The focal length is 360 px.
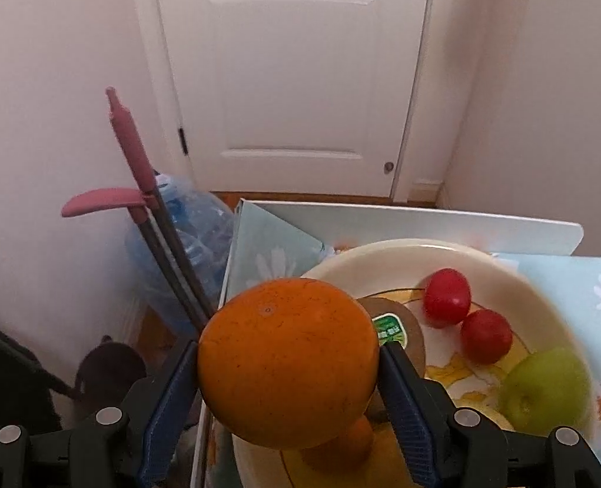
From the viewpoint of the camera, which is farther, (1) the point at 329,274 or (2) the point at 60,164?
(2) the point at 60,164

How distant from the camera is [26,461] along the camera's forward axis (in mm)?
50

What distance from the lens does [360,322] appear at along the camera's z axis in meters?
0.107

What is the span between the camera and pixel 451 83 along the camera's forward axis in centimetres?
97.7

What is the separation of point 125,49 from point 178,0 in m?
0.200

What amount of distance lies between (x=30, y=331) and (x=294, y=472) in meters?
0.626

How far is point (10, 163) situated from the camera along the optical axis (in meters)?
0.460

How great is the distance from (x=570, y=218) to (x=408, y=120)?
661 millimetres

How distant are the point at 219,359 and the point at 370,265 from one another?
129 mm

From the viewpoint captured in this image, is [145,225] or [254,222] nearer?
[254,222]

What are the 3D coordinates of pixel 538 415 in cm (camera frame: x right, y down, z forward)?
(11.4, 8.0, 13.0)

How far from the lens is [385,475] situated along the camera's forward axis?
11.1 cm

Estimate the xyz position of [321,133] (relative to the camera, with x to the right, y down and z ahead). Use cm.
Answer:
(7.1, -36.7, 116.1)

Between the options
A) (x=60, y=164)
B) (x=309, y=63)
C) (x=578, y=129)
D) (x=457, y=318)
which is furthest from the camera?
(x=309, y=63)

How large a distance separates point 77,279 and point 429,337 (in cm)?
75.7

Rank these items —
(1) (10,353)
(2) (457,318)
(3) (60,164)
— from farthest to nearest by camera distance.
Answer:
(3) (60,164)
(1) (10,353)
(2) (457,318)

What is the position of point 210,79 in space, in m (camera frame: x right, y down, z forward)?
(-0.272, -0.505, 1.007)

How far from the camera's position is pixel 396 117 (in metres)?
1.092

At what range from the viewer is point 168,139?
3.819ft

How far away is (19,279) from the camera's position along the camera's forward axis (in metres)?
0.500

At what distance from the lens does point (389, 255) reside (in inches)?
8.21

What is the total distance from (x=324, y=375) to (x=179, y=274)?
42.9 centimetres
